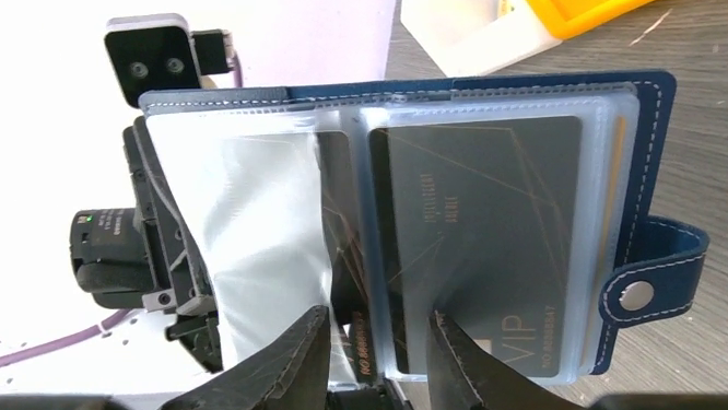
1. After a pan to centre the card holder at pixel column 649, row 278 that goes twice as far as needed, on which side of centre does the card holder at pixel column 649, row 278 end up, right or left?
left
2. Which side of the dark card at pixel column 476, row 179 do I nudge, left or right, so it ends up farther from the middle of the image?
left
